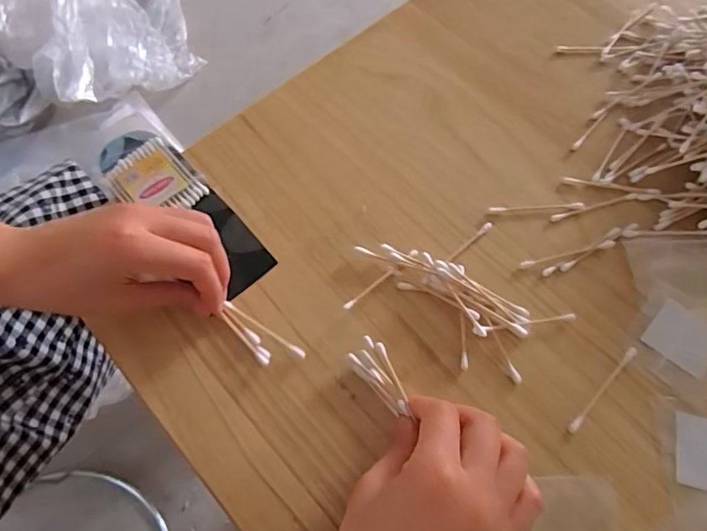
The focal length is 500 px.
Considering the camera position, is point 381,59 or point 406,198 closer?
point 406,198

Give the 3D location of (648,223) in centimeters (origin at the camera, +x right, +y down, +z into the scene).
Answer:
(21.1, -3.0, 35.2)

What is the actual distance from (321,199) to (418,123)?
101 mm

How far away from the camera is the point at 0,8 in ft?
3.124

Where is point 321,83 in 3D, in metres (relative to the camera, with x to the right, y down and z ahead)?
(-0.026, -0.148, 0.408)

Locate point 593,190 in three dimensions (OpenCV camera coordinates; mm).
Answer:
(178, -55, 365)

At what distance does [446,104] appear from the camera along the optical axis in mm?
402

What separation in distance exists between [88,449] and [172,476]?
13.0cm

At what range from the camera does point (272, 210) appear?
36.6 centimetres

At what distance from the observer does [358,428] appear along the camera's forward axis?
11.96 inches

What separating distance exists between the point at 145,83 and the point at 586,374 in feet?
3.184

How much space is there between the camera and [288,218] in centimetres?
36.3

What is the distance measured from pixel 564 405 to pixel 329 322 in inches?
6.18

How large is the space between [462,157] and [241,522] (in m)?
0.288

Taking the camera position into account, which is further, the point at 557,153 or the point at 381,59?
the point at 381,59

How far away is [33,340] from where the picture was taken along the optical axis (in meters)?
0.413

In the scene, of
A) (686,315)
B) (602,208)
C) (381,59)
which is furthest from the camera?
(381,59)

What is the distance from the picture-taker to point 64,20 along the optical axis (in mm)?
939

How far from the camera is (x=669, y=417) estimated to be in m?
0.302

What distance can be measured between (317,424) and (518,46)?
1.139 ft

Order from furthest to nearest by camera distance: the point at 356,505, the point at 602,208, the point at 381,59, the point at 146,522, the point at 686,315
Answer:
1. the point at 146,522
2. the point at 381,59
3. the point at 602,208
4. the point at 686,315
5. the point at 356,505

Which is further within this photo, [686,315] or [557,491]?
[686,315]

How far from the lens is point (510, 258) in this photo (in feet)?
1.130
